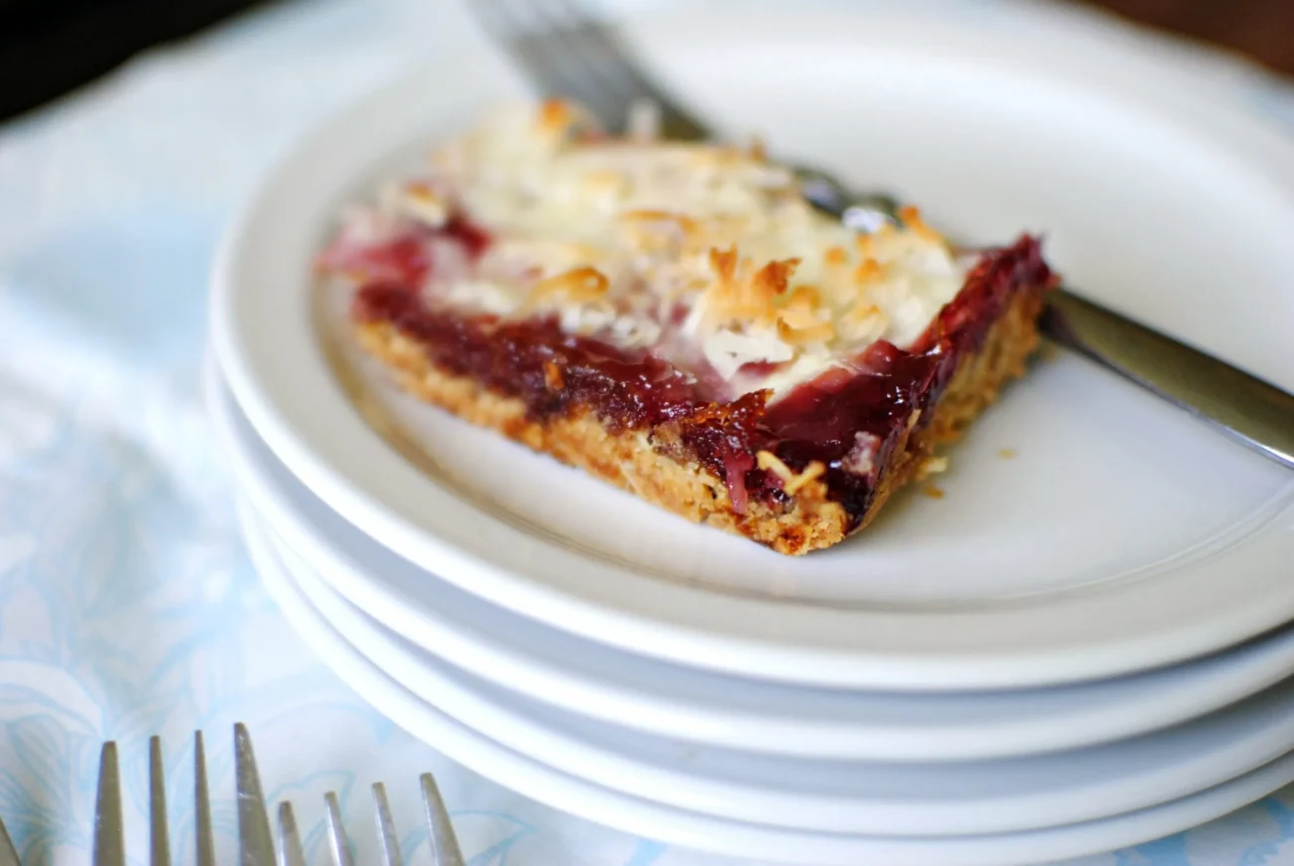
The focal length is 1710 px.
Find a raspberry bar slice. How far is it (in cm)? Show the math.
Location: (681, 319)
Opposite edges: (334, 241), (996, 391)
Apparent size = √((996 − 334)² + (391 − 241)²) = 679 px
Actual size ≈ 7.8 cm
Distance = focal length × actual size / apparent size = 1710 × 7.8 / 679 = 19.6 cm
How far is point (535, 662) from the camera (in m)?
0.158
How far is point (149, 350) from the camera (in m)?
0.232
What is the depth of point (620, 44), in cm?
26.6
